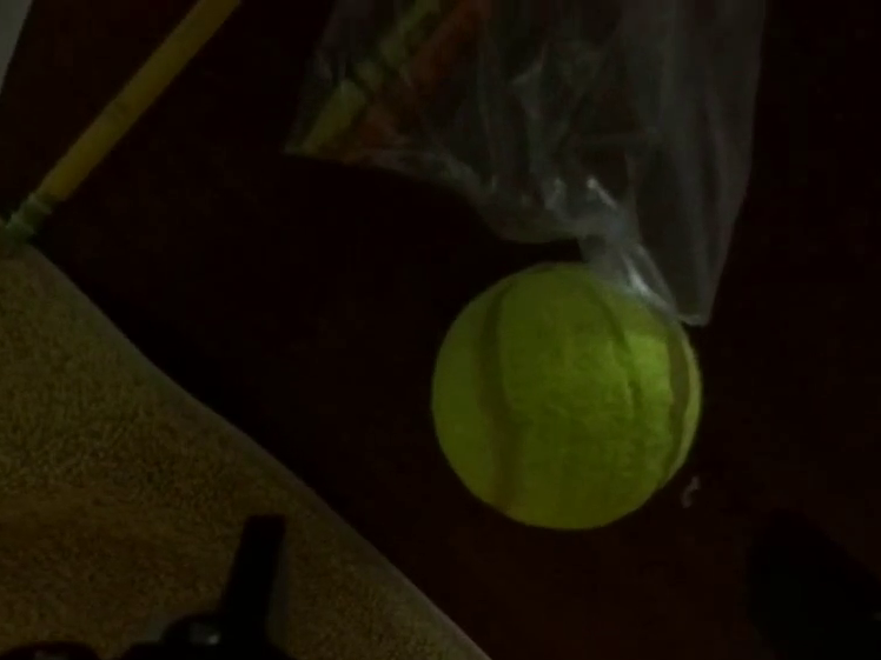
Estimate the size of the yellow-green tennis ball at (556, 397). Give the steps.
Physical size ≈ 6.0 cm
Endpoints: (449, 332), (676, 470)
Apparent size = √((676 - 449)² + (470 - 332)²) = 266 px
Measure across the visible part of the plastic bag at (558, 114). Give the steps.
Physical size ≈ 9.9 cm
Endpoints: (319, 47), (748, 167)
Apparent size = √((748 - 319)² + (167 - 47)²) = 445 px
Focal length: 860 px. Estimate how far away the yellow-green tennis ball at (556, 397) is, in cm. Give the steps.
Distance = focal length · physical size / apparent size = 860 · 6.0 / 266 = 19.4 cm
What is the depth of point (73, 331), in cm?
21.7
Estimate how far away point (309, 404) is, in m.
0.240
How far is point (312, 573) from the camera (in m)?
0.256
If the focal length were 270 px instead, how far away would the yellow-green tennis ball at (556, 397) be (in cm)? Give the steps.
Distance = focal length · physical size / apparent size = 270 · 6.0 / 266 = 6.1 cm
